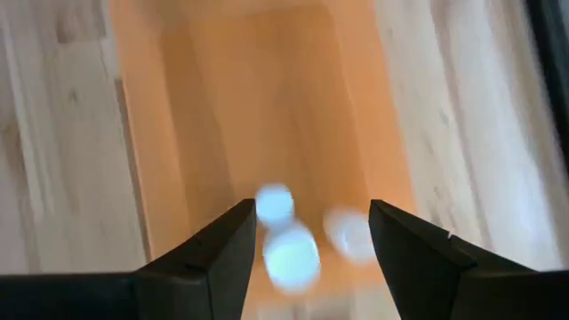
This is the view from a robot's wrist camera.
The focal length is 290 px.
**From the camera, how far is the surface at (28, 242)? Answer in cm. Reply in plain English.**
The surface at (28, 242) lies at roughly 25.1 cm from the camera.

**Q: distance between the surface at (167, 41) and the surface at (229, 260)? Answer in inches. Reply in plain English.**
Going straight from the surface at (167, 41) to the surface at (229, 260) covers 10.1 in.

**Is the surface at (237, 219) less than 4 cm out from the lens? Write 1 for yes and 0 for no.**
0

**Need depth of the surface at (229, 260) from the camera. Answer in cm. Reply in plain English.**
The surface at (229, 260) has a depth from the camera of 7.3 cm.

